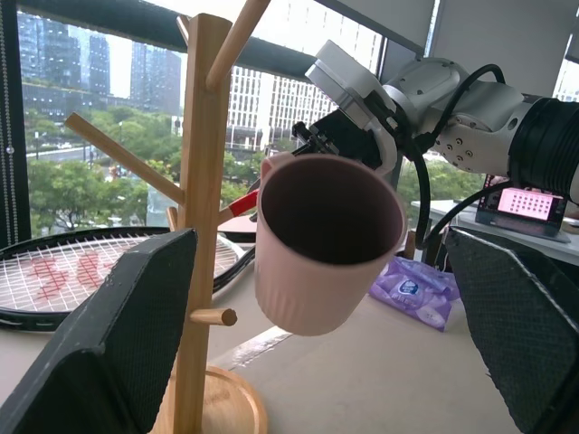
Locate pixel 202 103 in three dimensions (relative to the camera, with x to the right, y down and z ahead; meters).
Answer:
(-0.046, -0.060, 0.185)

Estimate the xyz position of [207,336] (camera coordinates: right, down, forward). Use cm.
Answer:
(-5.3, 7.7, 23.0)

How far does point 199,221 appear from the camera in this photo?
0.199m

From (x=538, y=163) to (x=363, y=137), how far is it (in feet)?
0.421

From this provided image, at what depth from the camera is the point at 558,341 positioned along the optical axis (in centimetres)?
6.0

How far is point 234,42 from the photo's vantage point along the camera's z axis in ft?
0.542

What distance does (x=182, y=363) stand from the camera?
0.230 m

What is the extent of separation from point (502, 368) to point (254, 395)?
0.258 m

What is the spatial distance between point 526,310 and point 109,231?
628mm

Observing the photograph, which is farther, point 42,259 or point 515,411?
point 42,259

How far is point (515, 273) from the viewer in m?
0.072

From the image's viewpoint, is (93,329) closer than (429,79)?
Yes

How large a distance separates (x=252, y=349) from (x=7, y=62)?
1.909 ft

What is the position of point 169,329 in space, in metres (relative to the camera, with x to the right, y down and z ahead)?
(-0.027, 0.025, 0.079)

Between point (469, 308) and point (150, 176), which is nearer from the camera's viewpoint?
point (469, 308)

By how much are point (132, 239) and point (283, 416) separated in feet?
1.371

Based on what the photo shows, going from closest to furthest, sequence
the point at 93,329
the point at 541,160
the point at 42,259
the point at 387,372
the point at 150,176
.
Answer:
1. the point at 93,329
2. the point at 150,176
3. the point at 541,160
4. the point at 387,372
5. the point at 42,259

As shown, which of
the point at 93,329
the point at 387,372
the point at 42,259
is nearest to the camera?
the point at 93,329

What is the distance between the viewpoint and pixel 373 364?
38.0 cm

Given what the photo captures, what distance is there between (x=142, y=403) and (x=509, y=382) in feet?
0.237

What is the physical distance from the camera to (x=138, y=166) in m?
0.190

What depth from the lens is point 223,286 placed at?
47.2 cm

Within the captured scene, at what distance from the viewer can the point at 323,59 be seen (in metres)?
0.232
